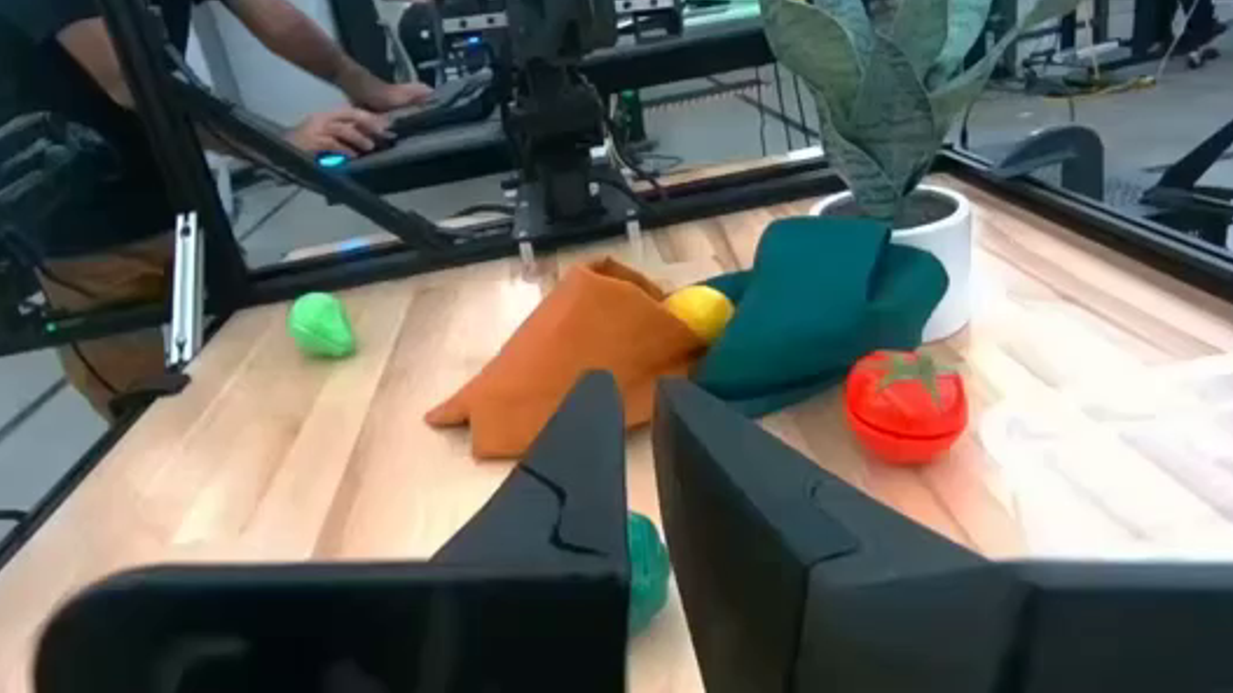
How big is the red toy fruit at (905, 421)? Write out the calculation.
Real size ≈ 5.2 cm
Edges: (905, 352), (905, 462)
Size in pixels = 462 - 352 = 110 px
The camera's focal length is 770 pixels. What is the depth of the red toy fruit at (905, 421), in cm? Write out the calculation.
Depth = focal length · real size / size in pixels = 770 · 5.2 / 110 = 36.4 cm
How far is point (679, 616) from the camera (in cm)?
8.6
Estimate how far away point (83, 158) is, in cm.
93.7
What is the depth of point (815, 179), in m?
0.773
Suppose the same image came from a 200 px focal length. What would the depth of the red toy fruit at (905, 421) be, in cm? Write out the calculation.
Depth = focal length · real size / size in pixels = 200 · 5.2 / 110 = 9.5 cm
